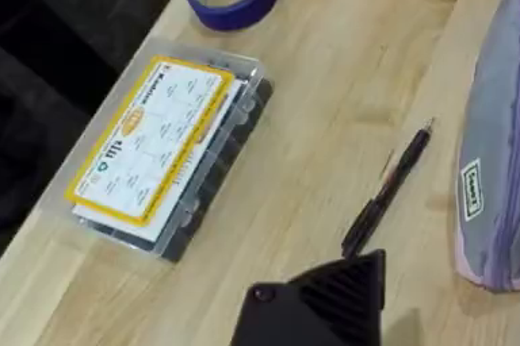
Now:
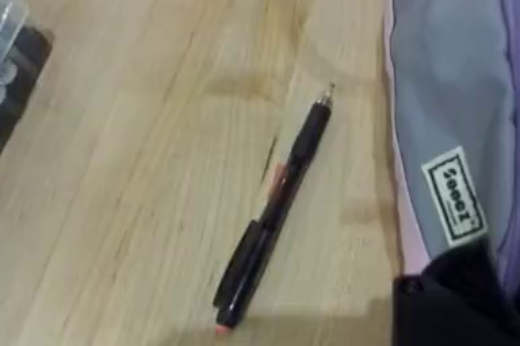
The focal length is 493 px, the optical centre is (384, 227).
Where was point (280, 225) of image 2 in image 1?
[388, 203]
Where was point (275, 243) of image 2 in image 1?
[383, 215]
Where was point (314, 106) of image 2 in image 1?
[419, 131]
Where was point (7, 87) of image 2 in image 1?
[249, 113]
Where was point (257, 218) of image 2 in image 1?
[374, 198]
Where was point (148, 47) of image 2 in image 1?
[325, 91]
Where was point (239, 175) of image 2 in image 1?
[367, 172]
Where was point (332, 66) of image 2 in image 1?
[436, 106]
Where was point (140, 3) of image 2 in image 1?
[324, 64]
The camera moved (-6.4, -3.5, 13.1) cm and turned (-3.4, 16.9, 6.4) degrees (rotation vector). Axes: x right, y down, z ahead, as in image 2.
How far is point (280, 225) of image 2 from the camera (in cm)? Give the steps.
In image 1: (388, 203)
Lens distortion: small
With the camera's turn undone = (388, 203) rotated by (3.4, -16.9, -6.4) degrees = (234, 180)
Shift in x = 234 − 280 = -46 px
Pixels from centre = 234 − 384 = -150 px
Depth = (focal length × move right − pixels from centre × move ahead) / shift = (493 × (-6.4) − (-150) × 13.1) / (-46) = (-3155.2 − (-1965)) / (-46) = -1190.2 / (-46) = 25.9 cm
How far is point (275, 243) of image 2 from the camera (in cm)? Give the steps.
In image 1: (383, 215)
Lens distortion: small
With the camera's turn undone = (383, 215) rotated by (3.4, -16.9, -6.4) degrees = (230, 193)
Shift in y = 193 − 243 = -50 px
Pixels from centre = 193 − 227 = -34 px
Depth = (focal length × move down − pixels from centre × move ahead) / shift = (493 × (-3.5) − (-34) × 13.1) / (-50) = (-1725.5 − (-445.4)) / (-50) = -1280.1 / (-50) = 25.6 cm
